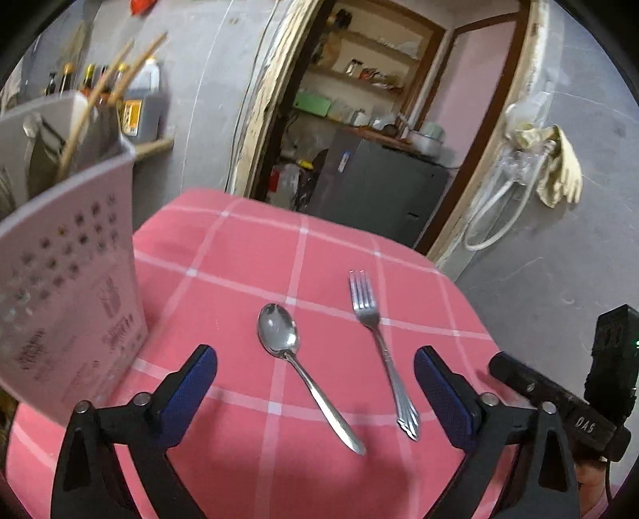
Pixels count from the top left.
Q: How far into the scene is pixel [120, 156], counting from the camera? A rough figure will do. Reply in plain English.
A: From where the picture was taken, pixel [120, 156] is about 0.07 m away.
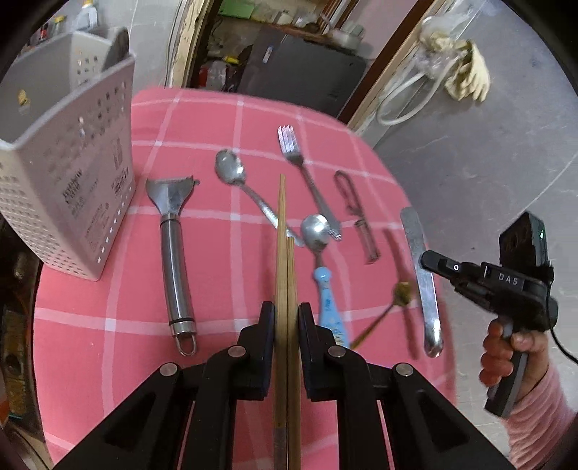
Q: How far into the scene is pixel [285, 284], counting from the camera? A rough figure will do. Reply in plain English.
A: From where the picture was taken, pixel [285, 284] is about 0.12 m away.
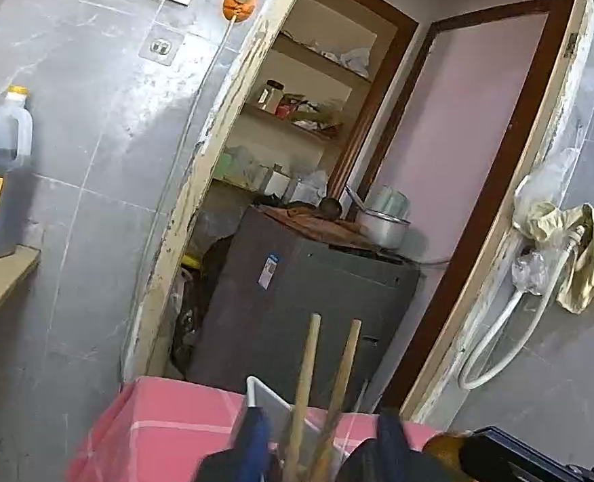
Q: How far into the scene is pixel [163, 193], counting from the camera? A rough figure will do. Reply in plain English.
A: From where the picture was taken, pixel [163, 193] is about 0.67 m away.
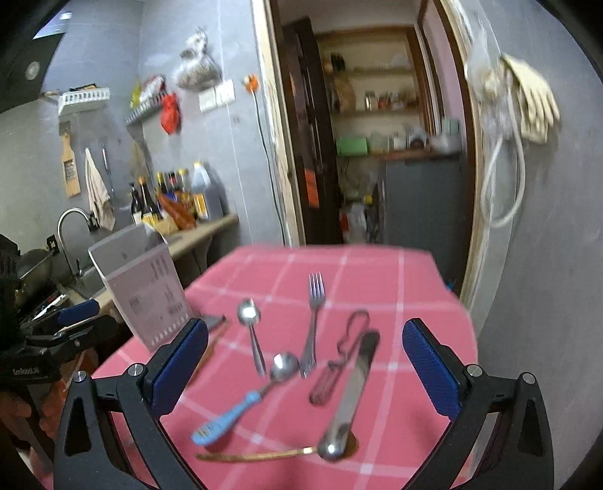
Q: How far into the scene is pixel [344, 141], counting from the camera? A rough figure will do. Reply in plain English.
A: From where the picture was taken, pixel [344, 141] is about 1.69 m away.
